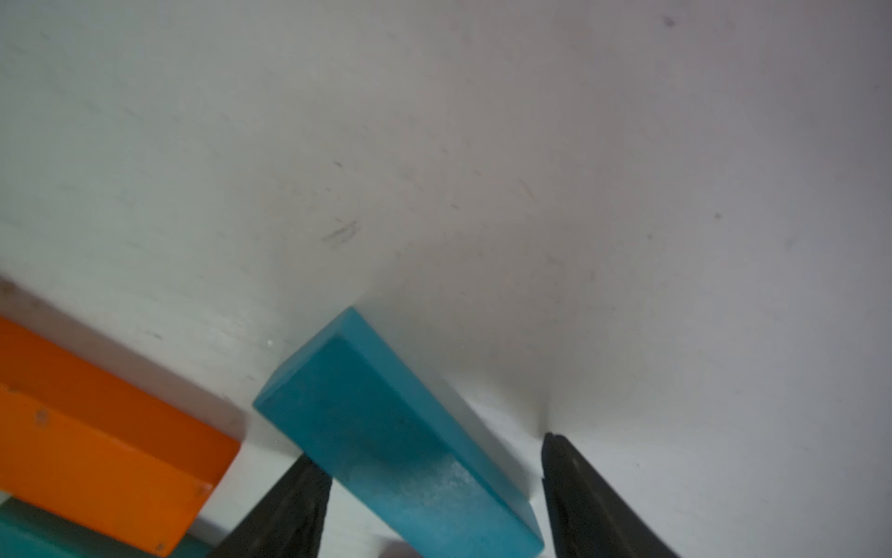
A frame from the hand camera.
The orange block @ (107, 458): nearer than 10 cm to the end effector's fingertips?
yes
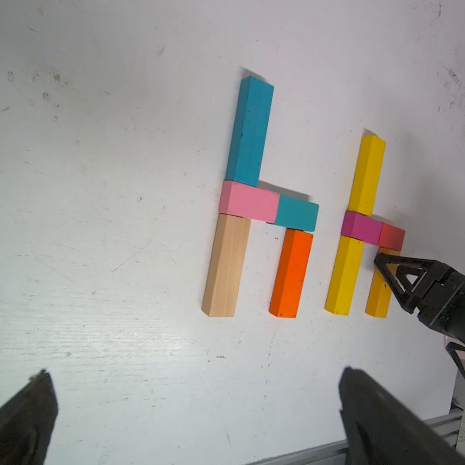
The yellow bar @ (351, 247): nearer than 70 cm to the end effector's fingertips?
yes
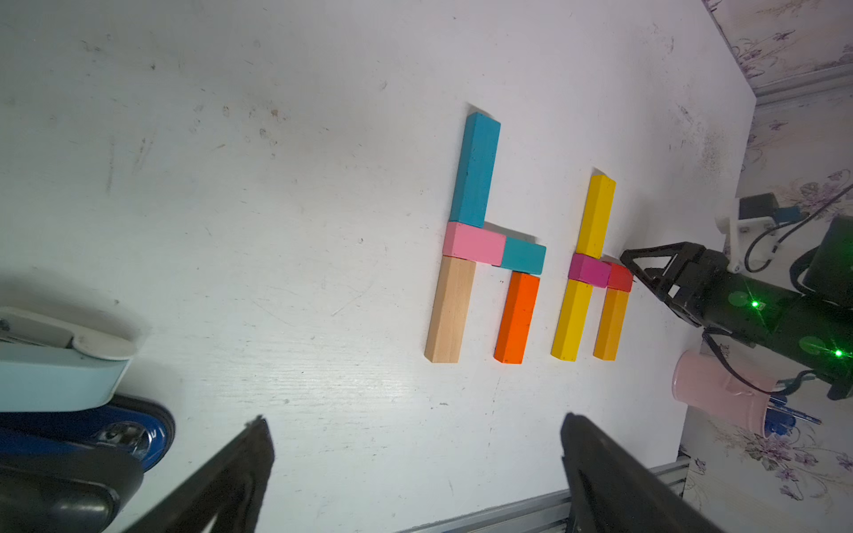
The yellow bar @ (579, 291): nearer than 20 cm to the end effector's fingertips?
no
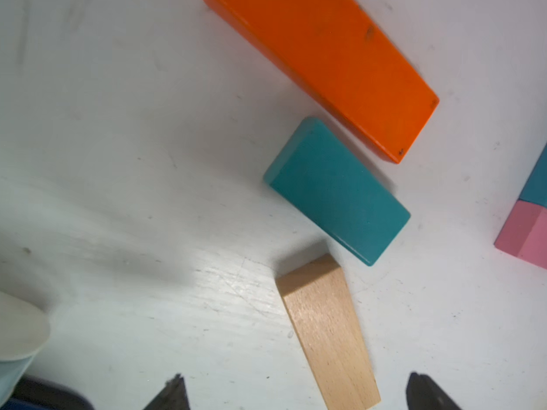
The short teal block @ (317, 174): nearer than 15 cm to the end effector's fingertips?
yes
